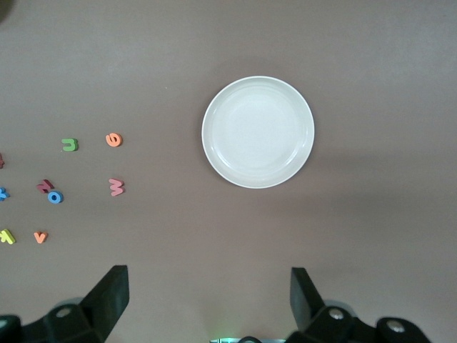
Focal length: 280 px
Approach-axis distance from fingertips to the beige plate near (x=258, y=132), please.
Approximately 35.5 centimetres.

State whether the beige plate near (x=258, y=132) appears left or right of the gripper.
From what I can see, right.

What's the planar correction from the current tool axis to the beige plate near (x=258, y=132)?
Move the gripper 6.5 centimetres to the right and 9.2 centimetres up.

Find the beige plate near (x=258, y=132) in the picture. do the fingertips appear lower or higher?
In the picture, the fingertips appear lower than the beige plate near (x=258, y=132).

